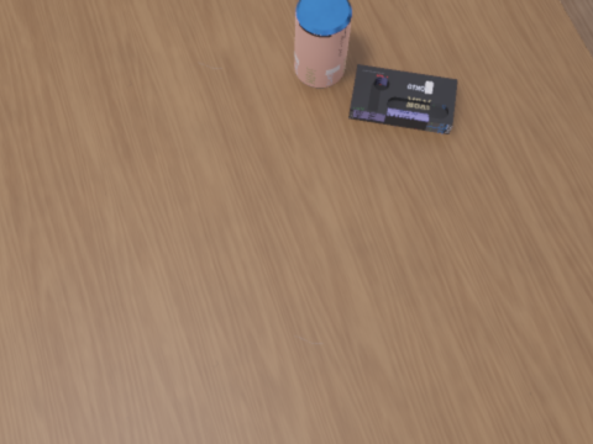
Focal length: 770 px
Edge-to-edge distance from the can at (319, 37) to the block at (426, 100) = 15 millimetres
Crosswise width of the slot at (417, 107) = 21 millimetres
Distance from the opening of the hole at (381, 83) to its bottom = 16 millimetres
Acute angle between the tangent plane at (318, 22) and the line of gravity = 88°
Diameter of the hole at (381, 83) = 20 millimetres
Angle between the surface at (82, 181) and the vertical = 90°
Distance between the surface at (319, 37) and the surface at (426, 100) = 166 millimetres
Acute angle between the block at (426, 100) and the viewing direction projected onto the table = 82°
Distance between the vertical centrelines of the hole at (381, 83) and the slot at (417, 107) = 55 millimetres
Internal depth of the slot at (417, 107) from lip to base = 8 millimetres
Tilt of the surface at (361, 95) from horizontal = 0°
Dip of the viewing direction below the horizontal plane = 68°
